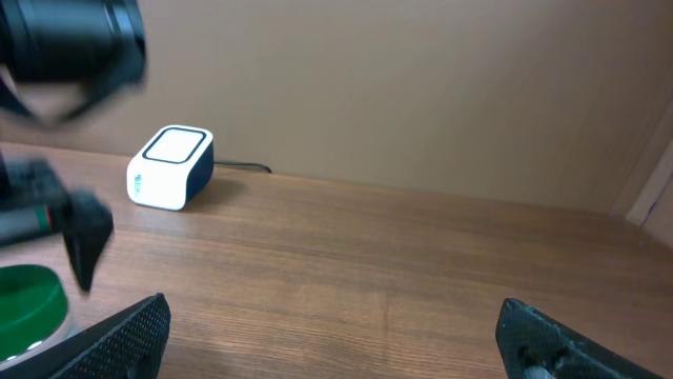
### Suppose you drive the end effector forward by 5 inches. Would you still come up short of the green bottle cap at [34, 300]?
No.

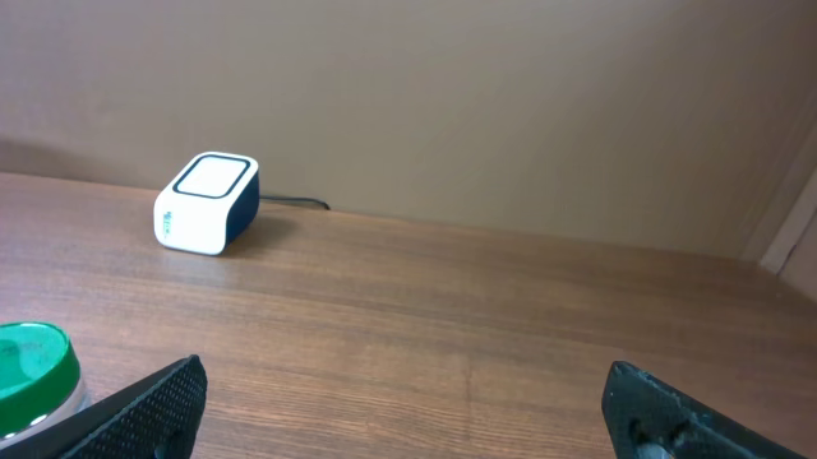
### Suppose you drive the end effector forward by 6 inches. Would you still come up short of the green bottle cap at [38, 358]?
No.

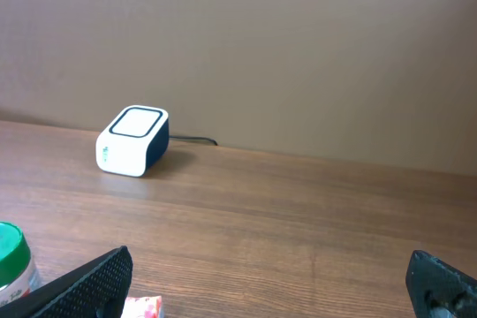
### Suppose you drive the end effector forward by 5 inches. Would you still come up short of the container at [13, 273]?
No.

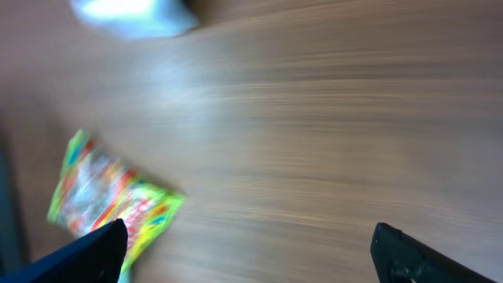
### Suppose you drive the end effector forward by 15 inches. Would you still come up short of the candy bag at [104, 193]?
No.

